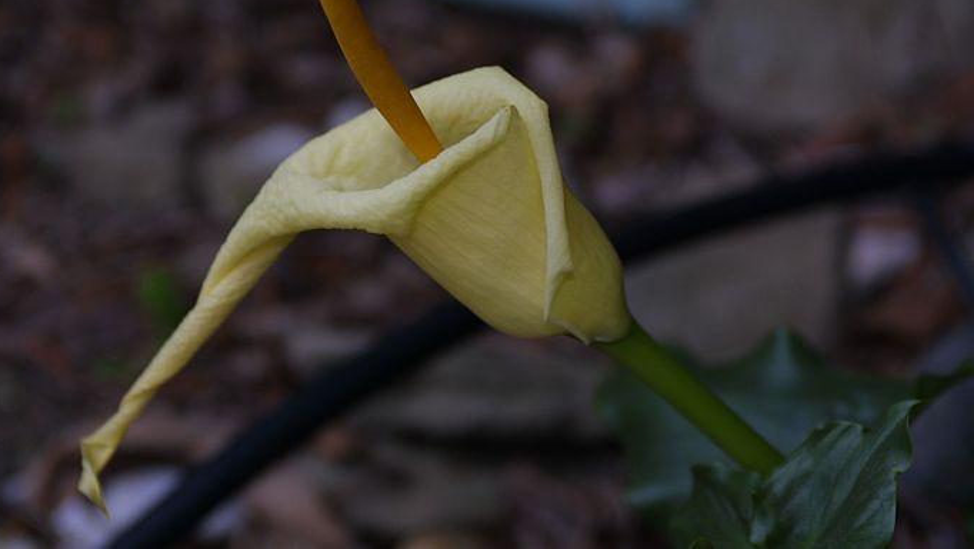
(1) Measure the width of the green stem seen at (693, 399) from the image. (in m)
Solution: 0.010 m
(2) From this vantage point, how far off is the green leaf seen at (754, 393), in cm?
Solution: 68.9 cm
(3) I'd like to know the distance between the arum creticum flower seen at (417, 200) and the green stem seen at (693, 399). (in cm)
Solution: 10.2 cm
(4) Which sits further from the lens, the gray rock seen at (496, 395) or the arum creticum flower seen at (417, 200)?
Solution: the gray rock
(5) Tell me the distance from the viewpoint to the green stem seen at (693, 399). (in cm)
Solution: 57.3 cm
